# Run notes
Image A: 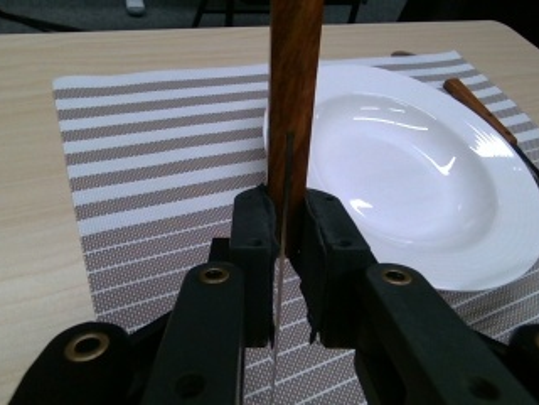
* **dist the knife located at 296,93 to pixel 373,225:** 19.1 cm
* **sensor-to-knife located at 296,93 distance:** 8.5 cm
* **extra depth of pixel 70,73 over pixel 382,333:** 22.7 cm
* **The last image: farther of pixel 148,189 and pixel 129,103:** pixel 129,103
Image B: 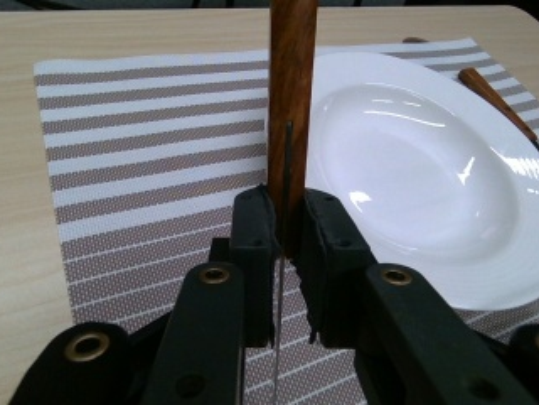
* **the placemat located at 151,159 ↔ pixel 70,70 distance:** 10.2 cm
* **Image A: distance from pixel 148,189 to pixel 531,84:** 47.1 cm
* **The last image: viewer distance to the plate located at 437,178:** 27.8 cm
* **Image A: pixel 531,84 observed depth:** 45.4 cm
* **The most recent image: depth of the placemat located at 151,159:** 23.5 cm
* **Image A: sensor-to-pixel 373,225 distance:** 26.0 cm
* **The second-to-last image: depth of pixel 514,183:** 28.2 cm
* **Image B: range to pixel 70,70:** 26.2 cm
